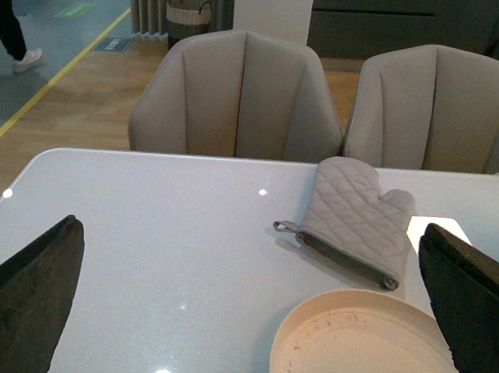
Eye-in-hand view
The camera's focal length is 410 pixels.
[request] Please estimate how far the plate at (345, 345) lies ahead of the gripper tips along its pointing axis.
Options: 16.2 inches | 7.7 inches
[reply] 7.7 inches
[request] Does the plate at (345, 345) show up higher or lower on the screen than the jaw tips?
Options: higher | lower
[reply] lower
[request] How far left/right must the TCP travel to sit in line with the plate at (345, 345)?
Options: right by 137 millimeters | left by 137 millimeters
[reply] right by 137 millimeters
